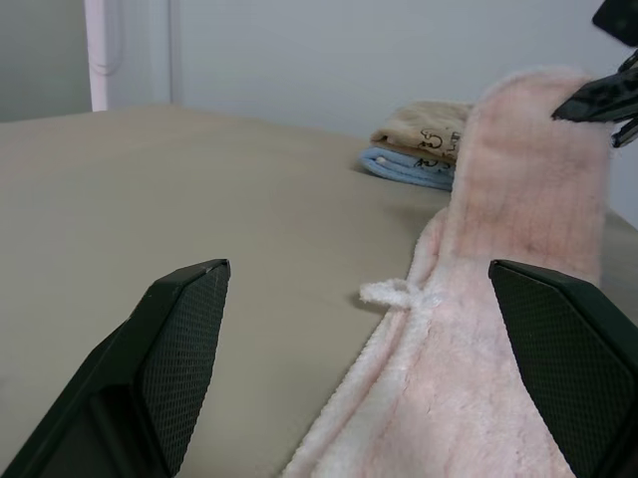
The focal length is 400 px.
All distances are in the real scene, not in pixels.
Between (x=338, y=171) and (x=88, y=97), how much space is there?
2.057 ft

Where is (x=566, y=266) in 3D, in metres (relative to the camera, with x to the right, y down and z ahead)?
(0.169, 0.017, 0.268)

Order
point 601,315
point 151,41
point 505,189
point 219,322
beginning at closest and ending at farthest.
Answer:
point 601,315
point 219,322
point 505,189
point 151,41

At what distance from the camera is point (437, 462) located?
0.453 ft

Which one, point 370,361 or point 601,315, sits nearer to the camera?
point 601,315

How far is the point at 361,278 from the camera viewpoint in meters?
0.250

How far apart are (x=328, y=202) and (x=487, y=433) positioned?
0.255 metres

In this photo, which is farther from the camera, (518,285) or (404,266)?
(404,266)

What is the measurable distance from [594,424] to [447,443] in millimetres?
90

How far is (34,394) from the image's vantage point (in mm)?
146

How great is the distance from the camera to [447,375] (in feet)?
0.570

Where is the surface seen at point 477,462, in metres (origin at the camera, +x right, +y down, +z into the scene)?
(0.056, 0.078, 0.138)

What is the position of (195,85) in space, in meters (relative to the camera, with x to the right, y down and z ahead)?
(-0.258, -0.327, 0.813)

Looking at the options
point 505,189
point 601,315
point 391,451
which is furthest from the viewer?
point 505,189

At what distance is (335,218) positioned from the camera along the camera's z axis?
336 mm

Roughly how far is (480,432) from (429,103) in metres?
0.427

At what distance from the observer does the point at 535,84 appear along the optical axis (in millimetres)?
275

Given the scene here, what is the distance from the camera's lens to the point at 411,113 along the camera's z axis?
476mm

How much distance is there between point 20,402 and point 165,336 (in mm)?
121

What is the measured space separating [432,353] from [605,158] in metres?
0.193

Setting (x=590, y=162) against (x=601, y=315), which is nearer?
(x=601, y=315)

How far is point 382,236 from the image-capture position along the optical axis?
0.311 m

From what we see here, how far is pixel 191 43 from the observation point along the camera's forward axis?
2.576 feet
